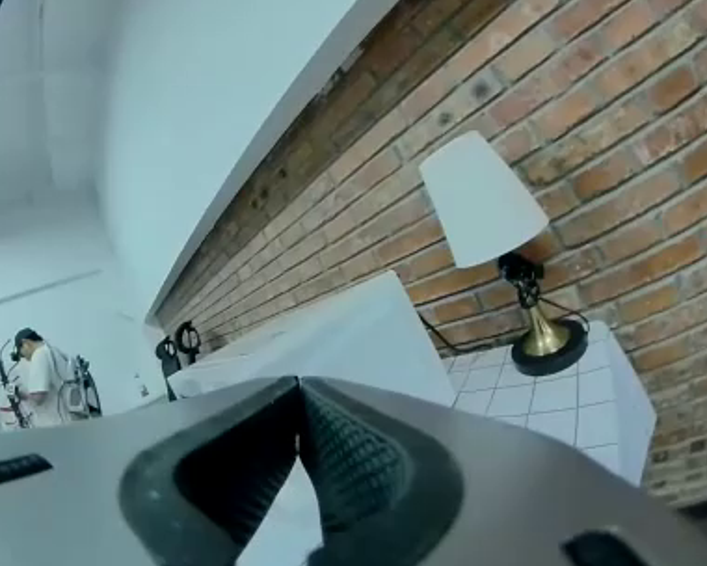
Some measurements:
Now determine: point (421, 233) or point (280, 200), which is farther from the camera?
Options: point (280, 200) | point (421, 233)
point (280, 200)
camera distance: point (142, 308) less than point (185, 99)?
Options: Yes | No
No
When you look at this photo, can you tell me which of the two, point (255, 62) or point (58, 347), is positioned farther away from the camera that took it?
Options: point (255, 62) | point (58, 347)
point (58, 347)
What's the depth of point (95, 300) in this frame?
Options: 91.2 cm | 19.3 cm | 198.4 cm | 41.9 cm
198.4 cm
